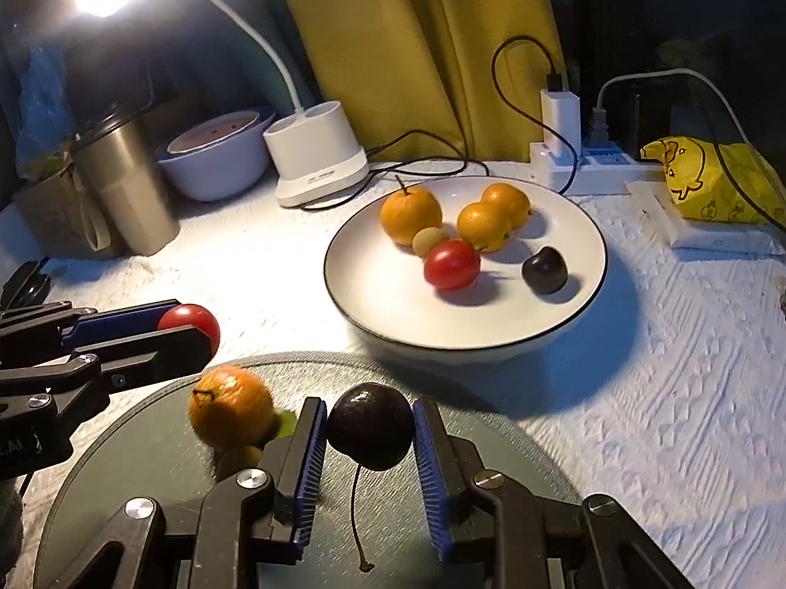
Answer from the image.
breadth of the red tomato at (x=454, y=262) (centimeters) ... 3.3
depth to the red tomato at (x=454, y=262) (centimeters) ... 21.3
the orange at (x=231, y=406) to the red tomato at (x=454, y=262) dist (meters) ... 0.142
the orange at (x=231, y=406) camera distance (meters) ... 0.162
